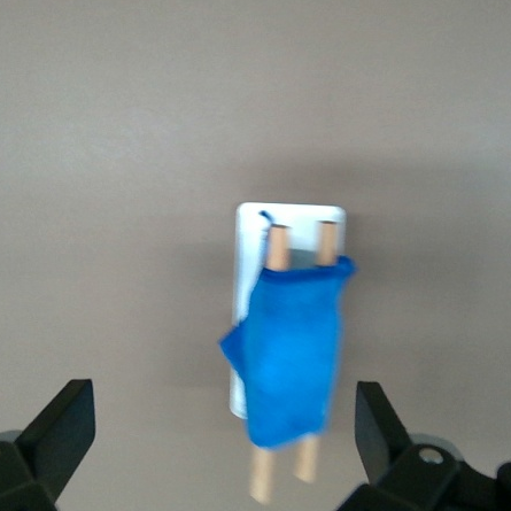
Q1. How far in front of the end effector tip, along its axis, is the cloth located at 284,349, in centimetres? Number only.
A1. 19.0

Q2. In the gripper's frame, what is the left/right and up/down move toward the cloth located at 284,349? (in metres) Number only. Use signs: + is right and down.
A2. [+0.035, +0.042]

